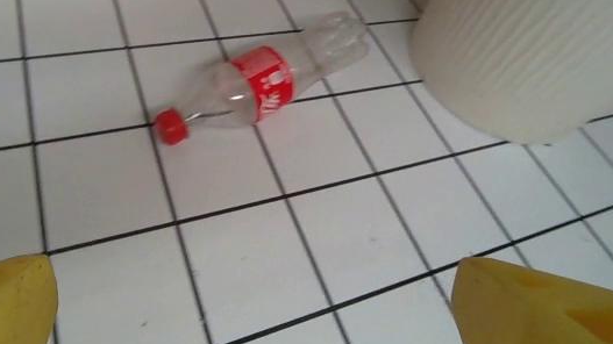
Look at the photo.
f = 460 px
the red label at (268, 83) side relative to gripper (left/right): right
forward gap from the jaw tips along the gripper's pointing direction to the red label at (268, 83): 318 mm
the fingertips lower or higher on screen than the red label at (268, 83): lower
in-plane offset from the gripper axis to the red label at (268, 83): right by 15 mm; down by 90 mm
